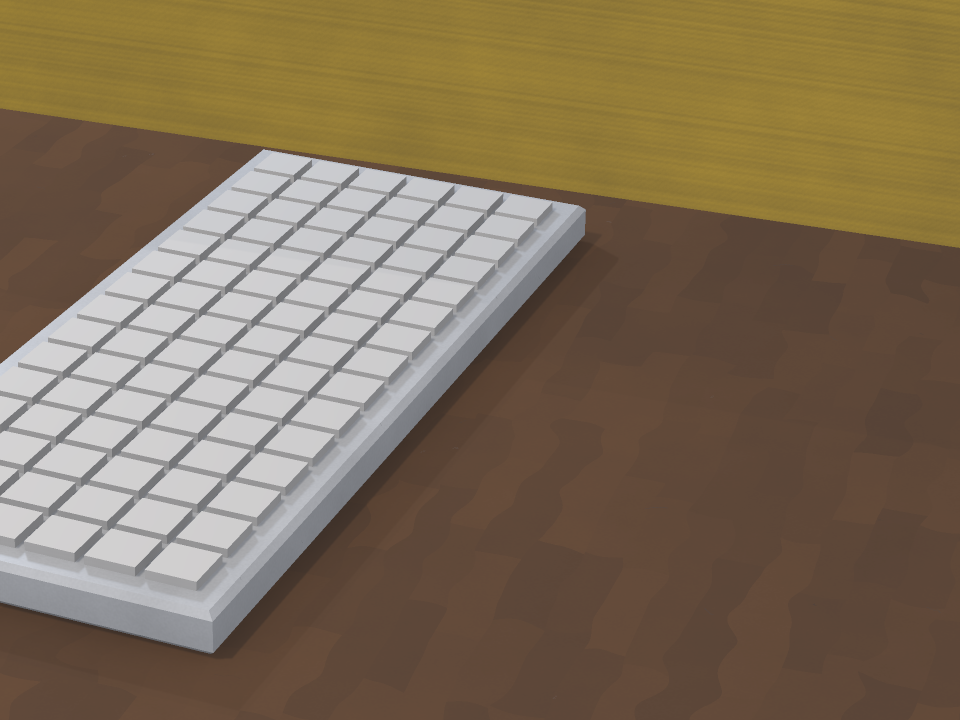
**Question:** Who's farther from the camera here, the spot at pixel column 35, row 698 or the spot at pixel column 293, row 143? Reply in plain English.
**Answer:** The spot at pixel column 293, row 143 is deeper.

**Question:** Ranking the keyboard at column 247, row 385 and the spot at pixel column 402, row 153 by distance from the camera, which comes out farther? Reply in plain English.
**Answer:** The spot at pixel column 402, row 153 is deeper.

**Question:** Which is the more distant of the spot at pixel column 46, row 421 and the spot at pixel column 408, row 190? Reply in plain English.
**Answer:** I'd go with the spot at pixel column 408, row 190.

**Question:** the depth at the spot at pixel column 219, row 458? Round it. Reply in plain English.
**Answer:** Approximately 82 centimetres.

